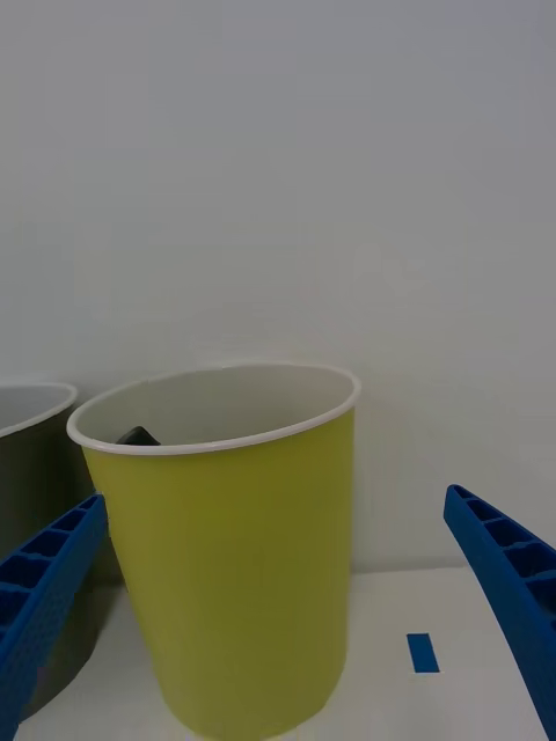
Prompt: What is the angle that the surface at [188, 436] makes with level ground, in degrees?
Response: ~90°.

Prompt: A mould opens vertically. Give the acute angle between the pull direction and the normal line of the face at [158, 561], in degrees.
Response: ~82°.

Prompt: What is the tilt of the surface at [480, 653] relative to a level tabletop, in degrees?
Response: ~0°.

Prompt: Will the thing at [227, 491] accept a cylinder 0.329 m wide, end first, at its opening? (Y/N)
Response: N.

